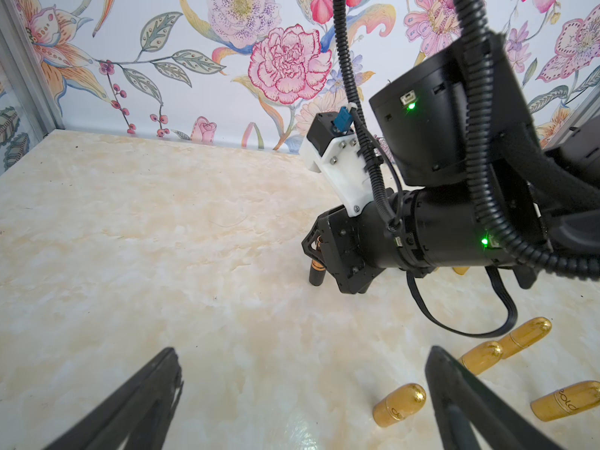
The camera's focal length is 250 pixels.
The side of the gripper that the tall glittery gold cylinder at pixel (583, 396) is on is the right.
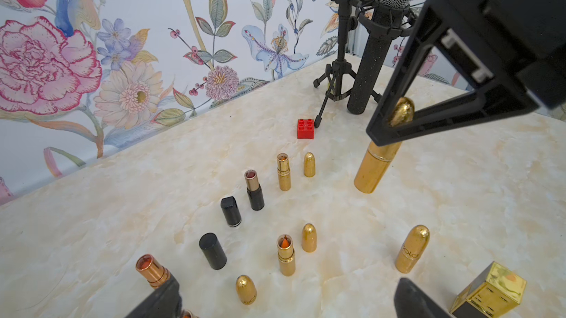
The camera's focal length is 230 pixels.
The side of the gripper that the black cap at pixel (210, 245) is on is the left.
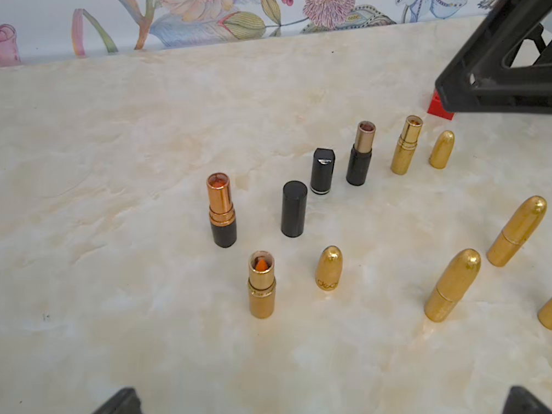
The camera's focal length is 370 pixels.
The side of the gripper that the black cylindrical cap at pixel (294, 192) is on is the left.
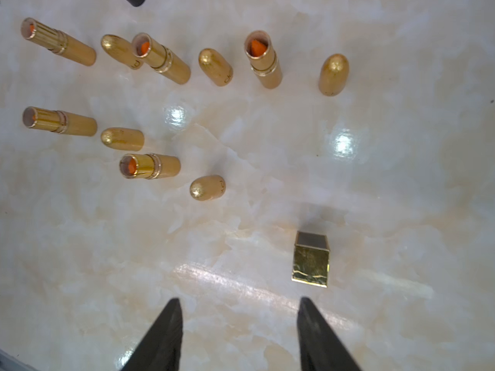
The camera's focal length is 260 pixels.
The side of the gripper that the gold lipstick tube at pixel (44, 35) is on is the left.
